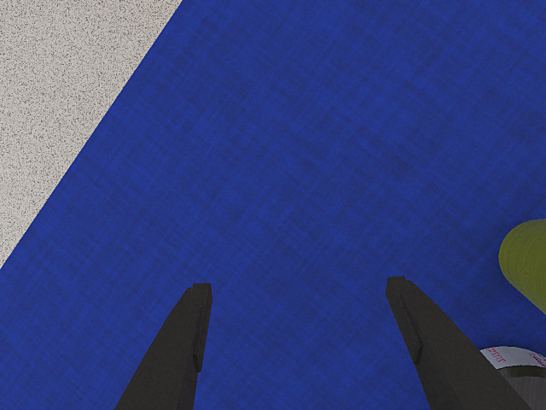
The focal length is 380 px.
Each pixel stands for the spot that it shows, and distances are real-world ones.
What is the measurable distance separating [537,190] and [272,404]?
0.23 meters

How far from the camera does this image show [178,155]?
0.27 meters

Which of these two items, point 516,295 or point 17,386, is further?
point 17,386

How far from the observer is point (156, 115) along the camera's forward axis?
0.894ft

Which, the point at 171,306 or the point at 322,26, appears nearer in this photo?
the point at 322,26

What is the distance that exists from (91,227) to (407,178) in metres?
0.23

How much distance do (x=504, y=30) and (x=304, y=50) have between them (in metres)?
0.12

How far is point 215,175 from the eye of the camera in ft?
0.88

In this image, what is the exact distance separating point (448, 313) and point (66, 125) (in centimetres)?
135.8

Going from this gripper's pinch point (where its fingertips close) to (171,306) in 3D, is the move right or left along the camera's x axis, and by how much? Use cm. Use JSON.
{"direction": "left", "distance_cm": 8.4}

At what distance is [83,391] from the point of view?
292 millimetres

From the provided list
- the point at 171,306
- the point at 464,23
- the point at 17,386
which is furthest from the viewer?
the point at 17,386

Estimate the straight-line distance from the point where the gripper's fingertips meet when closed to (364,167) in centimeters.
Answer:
13.9

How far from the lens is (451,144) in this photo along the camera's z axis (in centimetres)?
24.2

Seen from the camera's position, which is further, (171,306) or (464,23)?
(171,306)

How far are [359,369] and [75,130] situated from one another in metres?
1.30

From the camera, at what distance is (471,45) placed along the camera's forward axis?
237 millimetres

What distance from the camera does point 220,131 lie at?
0.27m

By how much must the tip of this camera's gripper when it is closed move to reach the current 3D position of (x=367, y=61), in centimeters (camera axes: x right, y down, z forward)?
(5.2, -12.3, 11.3)

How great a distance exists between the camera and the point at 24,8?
1283mm

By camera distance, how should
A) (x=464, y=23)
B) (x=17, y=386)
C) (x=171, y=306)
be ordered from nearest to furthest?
(x=464, y=23) < (x=171, y=306) < (x=17, y=386)

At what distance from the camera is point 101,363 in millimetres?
289

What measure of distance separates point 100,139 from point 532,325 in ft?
1.05

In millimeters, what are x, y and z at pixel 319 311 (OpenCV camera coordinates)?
(32, 73, 260)

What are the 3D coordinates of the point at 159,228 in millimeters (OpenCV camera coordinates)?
(-83, 17, 276)

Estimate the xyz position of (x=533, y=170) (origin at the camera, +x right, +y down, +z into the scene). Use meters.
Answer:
(0.162, -0.021, 0.235)

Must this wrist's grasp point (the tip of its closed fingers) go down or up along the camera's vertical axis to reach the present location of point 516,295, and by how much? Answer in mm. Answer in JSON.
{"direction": "down", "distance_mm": 28}
